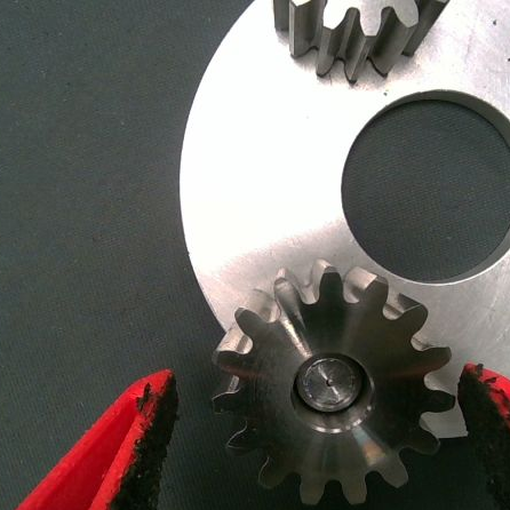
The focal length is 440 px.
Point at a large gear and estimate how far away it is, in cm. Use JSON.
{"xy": [319, 360], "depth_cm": 9.1}
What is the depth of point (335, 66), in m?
0.115
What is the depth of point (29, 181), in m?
0.125
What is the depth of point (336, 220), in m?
0.119
